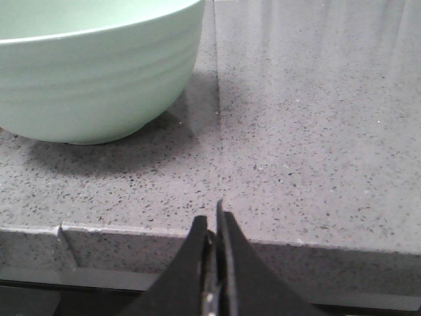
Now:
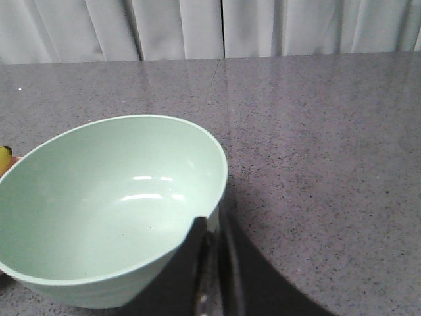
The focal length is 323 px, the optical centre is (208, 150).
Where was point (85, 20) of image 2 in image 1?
out of view
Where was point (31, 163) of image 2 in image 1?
out of view
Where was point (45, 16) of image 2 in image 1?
out of view
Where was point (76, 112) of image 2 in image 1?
hidden
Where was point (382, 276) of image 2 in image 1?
[379, 131]
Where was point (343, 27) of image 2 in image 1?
out of view
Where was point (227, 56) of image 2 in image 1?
out of view
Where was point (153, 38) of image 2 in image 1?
out of view
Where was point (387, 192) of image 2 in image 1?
[383, 76]
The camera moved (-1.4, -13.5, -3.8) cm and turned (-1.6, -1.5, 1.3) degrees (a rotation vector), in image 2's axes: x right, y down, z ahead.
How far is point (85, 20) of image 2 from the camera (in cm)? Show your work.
In image 1: out of view, so can't triangulate
Estimated depth ≈ 71.3 cm
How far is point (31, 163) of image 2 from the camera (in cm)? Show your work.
In image 1: out of view, so can't triangulate
Estimated depth ≈ 31.1 cm
